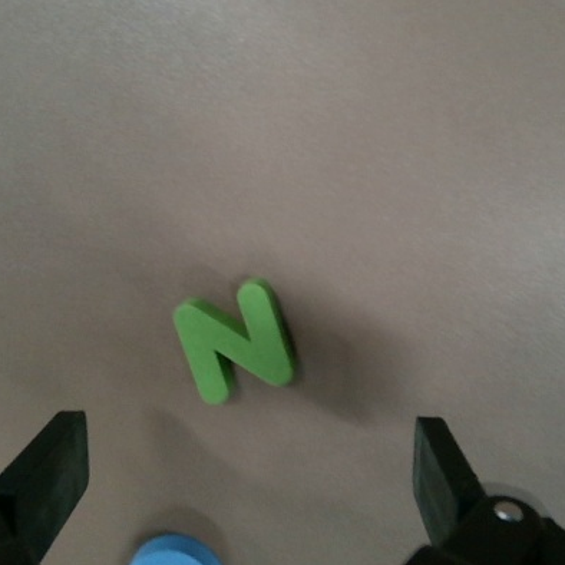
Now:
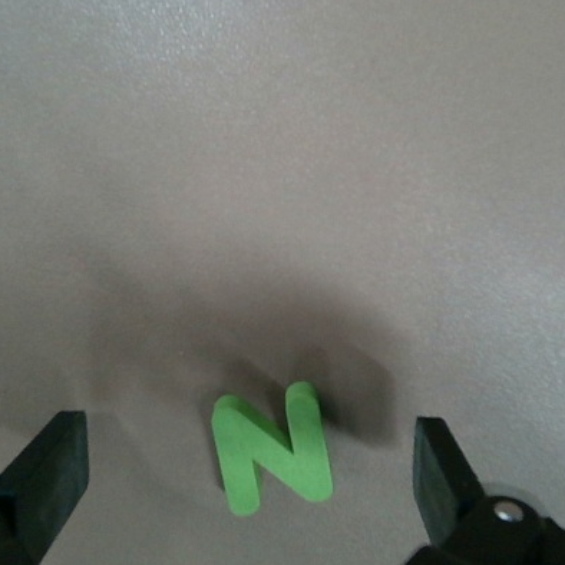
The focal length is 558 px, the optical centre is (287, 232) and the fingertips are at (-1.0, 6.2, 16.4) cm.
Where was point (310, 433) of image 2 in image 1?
[263, 320]
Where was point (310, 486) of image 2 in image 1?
[270, 371]
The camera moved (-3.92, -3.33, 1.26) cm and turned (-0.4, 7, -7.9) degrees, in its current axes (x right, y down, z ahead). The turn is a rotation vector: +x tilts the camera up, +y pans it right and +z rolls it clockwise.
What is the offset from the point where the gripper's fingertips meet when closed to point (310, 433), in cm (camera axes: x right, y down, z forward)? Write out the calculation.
Match in image 1: (263, 320)
Lens distortion: small
With the camera's turn undone = (263, 320) rotated by (0.4, -7, 7.9) degrees = (182, 308)
Disparity in x = 182 - 310 = -128 px
Pixels from centre = 182 - 287 = -105 px
Depth = (focal length · move right - pixels from centre · move ahead) / disparity = (558 · (-3.92) - (-105) · 1.26) / (-128) = (-2187.36 - (-132.3)) / (-128) = -2055.06 / (-128) = 16.1 cm
Right of the camera = (x - centre x) · depth / focal length = (310 - 287) · 16.1 / 558 = 0.7 cm
Down from the camera = (y - centre y) · depth / focal length = (433 - 232) · 16.1 / 558 = 5.8 cm
From the fingertips = (right, down, depth) - fingertips = (0.7, 5.8, 16.1) - (-1.0, 6.2, 16.4) = (1.7, -0.4, -0.3) cm
Is that point where the fingertips would close? yes
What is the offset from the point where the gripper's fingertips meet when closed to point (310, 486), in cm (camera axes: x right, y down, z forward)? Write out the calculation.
Match in image 1: (270, 371)
Lens distortion: small
With the camera's turn undone = (270, 371) rotated by (0.4, -7, 7.9) degrees = (182, 360)
Disparity in x = 182 - 310 = -128 px
Pixels from centre = 182 - 287 = -105 px
Depth = (focal length · move right - pixels from centre · move ahead) / disparity = (558 · (-3.92) - (-105) · 1.26) / (-128) = (-2187.36 - (-132.3)) / (-128) = -2055.06 / (-128) = 16.1 cm
Right of the camera = (x - centre x) · depth / focal length = (310 - 287) · 16.1 / 558 = 0.7 cm
Down from the camera = (y - centre y) · depth / focal length = (486 - 232) · 16.1 / 558 = 7.3 cm
From the fingertips = (right, down, depth) - fingertips = (0.7, 7.3, 16.1) - (-1.0, 6.2, 16.4) = (1.7, 1.1, -0.3) cm
Is that point where the fingertips would close? maybe
